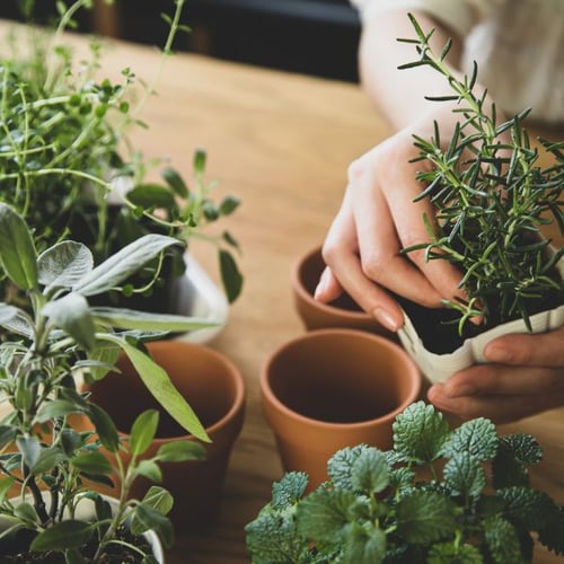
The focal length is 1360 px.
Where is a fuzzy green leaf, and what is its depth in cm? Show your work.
Location: (123, 264)
Edge pixels: (76, 291), (173, 237)
Size in the image = √((173 − 76)² + (291 − 237)²) = 111 px
Actual size ≈ 6.0 cm
Distance from the camera = focal length × actual size ÷ size in the image = 1360 × 6.0 ÷ 111 = 73.5 cm
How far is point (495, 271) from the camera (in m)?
0.847
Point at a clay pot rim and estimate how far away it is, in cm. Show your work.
Location: (347, 334)
Edge pixels: (260, 382), (420, 376)
Size in the image = √((420 − 260)² + (382 − 376)²) = 160 px
Actual size ≈ 10.9 cm
Distance from the camera = focal length × actual size ÷ size in the image = 1360 × 10.9 ÷ 160 = 92.7 cm
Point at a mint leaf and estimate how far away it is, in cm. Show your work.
Location: (420, 433)
Edge pixels: (413, 461), (425, 404)
Size in the image = √((425 − 413)² + (461 − 404)²) = 58 px
Actual size ≈ 3.3 cm
Distance from the camera = focal length × actual size ÷ size in the image = 1360 × 3.3 ÷ 58 = 77.4 cm
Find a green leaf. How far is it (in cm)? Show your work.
Location: (149, 320)
Edge pixels: (93, 315), (218, 326)
Size in the image = √((218 − 93)² + (326 − 315)²) = 125 px
Actual size ≈ 6.5 cm
Distance from the camera = focal length × actual size ÷ size in the image = 1360 × 6.5 ÷ 125 = 70.7 cm
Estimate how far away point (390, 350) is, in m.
0.971
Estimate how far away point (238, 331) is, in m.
1.145
